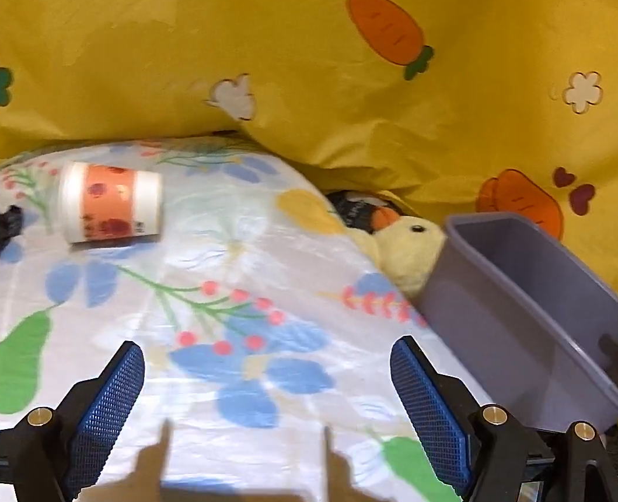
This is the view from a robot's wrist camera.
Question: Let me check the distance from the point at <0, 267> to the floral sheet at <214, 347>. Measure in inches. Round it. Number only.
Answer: 8

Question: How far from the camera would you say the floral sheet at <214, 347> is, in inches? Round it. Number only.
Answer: 9

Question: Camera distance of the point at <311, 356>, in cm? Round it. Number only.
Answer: 24

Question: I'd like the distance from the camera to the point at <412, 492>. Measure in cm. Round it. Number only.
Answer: 17

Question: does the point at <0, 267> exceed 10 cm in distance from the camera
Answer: yes

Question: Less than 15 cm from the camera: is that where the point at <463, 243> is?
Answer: no

